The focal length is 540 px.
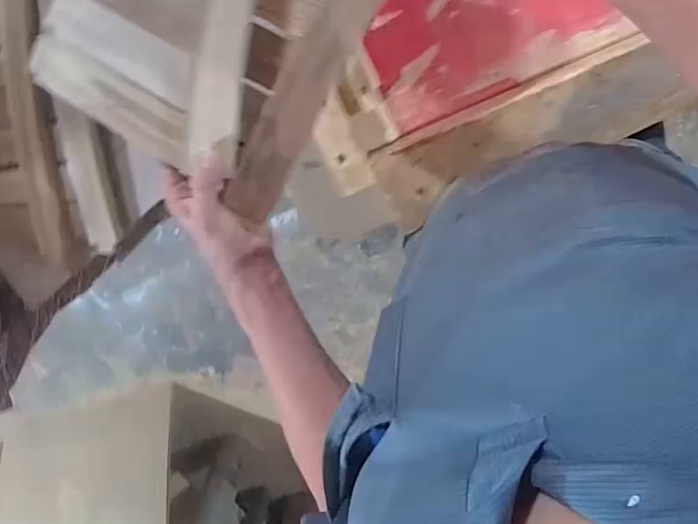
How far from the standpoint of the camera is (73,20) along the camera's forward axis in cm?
39.9

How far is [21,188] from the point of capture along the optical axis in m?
0.61

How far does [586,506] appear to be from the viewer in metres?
0.18

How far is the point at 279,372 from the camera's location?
494 millimetres

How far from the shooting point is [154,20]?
401 millimetres

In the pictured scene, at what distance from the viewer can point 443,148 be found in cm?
56.8

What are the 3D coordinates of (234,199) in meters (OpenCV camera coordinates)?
(-0.103, -0.053, 0.477)

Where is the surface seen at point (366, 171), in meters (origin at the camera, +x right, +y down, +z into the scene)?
(0.020, -0.103, 0.612)

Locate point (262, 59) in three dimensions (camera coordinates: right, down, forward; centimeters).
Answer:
(-7.7, -16.7, 43.0)

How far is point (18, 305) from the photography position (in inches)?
39.38

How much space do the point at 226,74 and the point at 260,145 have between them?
2.72 inches

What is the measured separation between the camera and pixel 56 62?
0.42m

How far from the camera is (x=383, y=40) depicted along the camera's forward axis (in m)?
0.58
